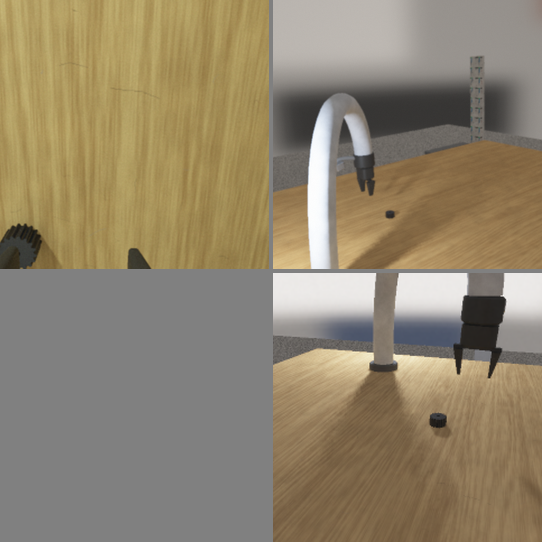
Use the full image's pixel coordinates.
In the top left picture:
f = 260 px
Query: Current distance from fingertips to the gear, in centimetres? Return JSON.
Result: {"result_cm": 9.8}
